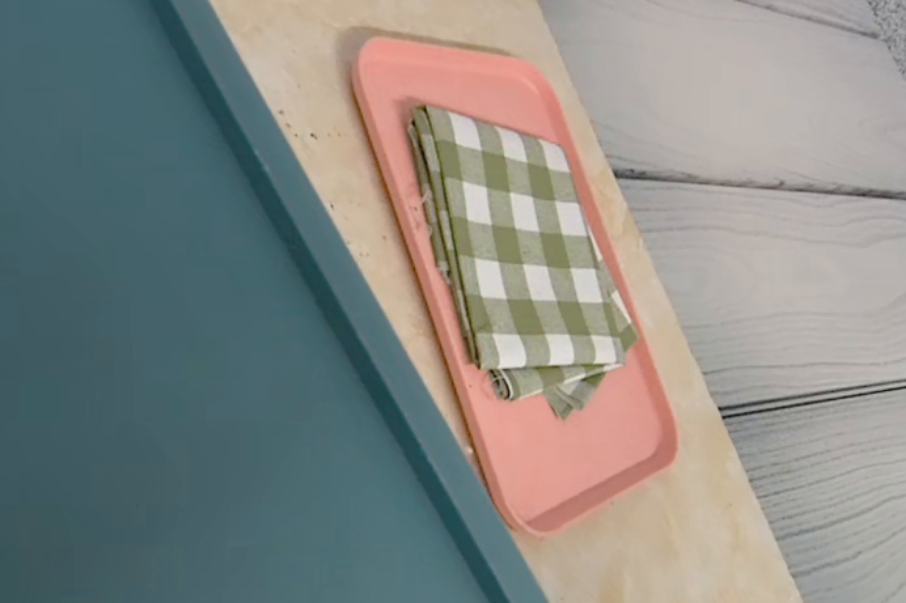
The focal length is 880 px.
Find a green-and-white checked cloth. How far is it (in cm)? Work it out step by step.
Pixel: (542, 314)
Endpoints: (462, 116), (578, 407)
Size in pixels = sqrt((578 - 462)^2 + (407 - 116)^2) = 313 px
True size ≈ 19.4 cm
Distance from the camera = focal length * true size / size in pixels = 880 * 19.4 / 313 = 54.5 cm
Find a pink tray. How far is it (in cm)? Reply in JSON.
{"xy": [559, 467], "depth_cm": 55.3}
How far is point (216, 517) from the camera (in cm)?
13.2
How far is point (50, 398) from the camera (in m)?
0.12
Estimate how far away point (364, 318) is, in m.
0.16
